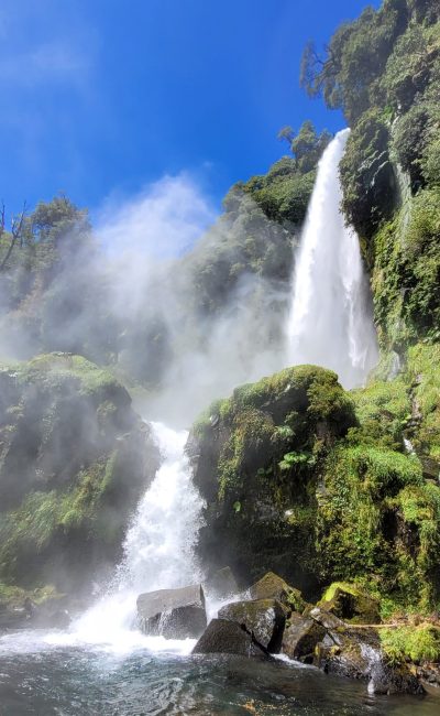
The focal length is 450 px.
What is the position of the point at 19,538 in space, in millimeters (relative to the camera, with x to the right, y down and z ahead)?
(-7317, 6555, 16453)

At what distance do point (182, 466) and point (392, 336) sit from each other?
9.63 metres

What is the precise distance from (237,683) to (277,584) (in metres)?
3.23

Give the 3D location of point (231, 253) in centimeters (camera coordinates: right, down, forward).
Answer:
(96, -860, 3734)

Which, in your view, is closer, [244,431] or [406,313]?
[244,431]

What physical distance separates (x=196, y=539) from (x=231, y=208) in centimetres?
3305

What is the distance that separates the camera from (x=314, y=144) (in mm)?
41781

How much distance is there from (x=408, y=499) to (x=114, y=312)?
30295 millimetres

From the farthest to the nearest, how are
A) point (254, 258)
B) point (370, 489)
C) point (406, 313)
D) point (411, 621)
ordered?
1. point (254, 258)
2. point (406, 313)
3. point (370, 489)
4. point (411, 621)

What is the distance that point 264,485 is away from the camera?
1318 centimetres

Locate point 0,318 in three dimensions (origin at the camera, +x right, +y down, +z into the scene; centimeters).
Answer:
(-1828, -325, 3759)

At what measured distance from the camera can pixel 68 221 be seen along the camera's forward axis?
1629 inches

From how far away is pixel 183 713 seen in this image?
6484 mm

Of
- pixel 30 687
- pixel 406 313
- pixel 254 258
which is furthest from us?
pixel 254 258

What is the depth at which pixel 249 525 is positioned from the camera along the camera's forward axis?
13070 millimetres

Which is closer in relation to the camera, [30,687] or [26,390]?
[30,687]

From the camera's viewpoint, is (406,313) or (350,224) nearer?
(406,313)

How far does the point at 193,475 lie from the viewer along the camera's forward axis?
15.8 metres

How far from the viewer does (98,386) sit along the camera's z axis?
19578 millimetres

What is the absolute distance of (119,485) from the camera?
17188 mm

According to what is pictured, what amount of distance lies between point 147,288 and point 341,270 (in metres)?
17.6

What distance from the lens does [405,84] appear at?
21.1 metres

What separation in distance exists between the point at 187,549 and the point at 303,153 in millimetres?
38495
